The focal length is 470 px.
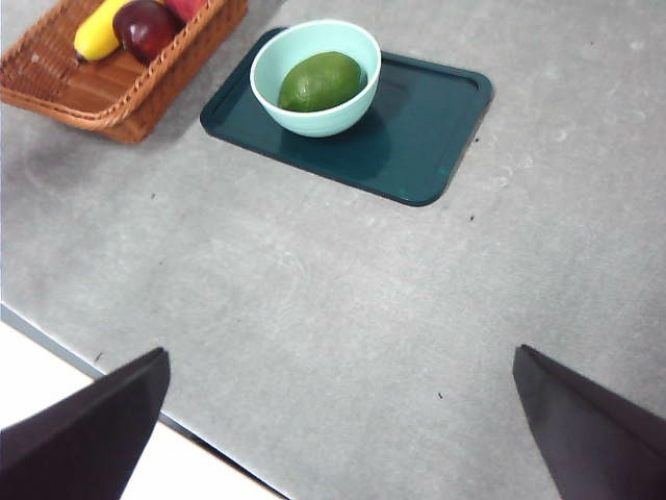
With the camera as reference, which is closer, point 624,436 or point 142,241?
point 624,436

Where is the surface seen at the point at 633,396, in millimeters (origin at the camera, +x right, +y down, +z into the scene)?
(198, 100, 319)

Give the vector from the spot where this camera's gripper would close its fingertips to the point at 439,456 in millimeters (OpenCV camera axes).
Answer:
(65, 111, 194)

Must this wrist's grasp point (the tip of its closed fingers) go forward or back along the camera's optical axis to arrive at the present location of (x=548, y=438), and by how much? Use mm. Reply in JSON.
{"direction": "back", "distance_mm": 18}

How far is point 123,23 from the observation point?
493 mm

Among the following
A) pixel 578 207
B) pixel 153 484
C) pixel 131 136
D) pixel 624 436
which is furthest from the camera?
pixel 131 136

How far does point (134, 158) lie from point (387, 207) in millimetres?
269

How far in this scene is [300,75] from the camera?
43.1 centimetres

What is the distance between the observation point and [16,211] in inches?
18.59

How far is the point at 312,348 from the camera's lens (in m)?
0.36

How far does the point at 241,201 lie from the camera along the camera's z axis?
441 mm

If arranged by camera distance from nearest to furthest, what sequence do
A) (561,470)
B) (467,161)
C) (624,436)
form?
1. (624,436)
2. (561,470)
3. (467,161)

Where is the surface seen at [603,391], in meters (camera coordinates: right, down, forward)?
(0.053, 0.029, 0.096)

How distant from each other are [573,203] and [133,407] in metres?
0.38

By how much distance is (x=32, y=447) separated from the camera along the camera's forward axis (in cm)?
7.7

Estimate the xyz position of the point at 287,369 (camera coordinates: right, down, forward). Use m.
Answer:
(-0.041, 0.092, 0.359)

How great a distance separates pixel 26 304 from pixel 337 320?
0.918ft

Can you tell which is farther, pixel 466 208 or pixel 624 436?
pixel 466 208

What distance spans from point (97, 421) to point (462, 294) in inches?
12.28

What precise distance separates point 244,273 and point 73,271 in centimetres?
16.1

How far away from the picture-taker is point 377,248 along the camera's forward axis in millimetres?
399

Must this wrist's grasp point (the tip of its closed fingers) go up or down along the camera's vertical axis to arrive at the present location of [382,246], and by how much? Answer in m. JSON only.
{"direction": "up", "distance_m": 0.031}

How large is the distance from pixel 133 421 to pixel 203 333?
0.937ft

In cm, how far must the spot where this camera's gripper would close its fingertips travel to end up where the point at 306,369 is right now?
24.4

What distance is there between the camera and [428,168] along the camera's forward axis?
427 mm

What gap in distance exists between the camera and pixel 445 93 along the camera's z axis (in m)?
0.47

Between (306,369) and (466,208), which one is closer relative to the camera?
(306,369)
